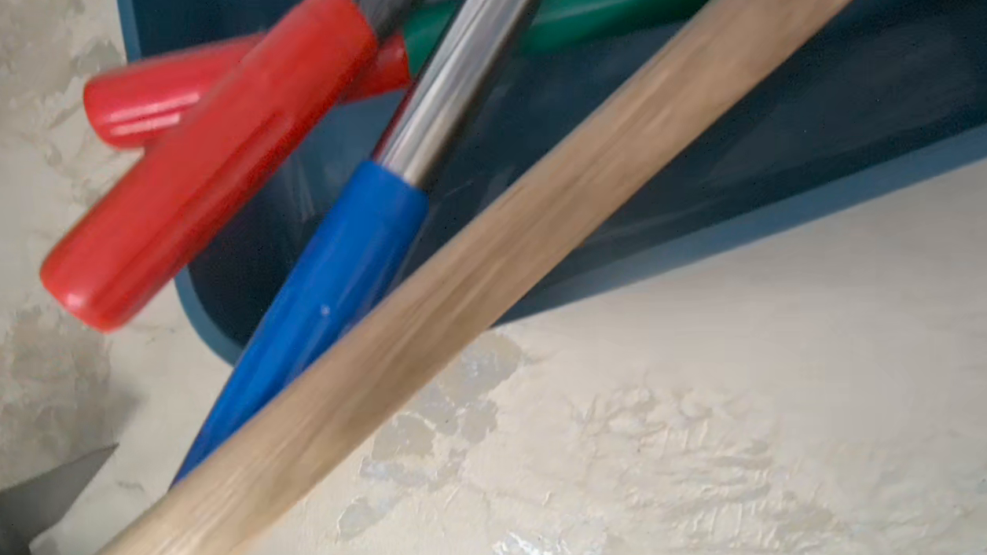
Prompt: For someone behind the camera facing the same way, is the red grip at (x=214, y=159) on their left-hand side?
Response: yes

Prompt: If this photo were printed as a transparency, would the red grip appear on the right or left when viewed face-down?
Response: right

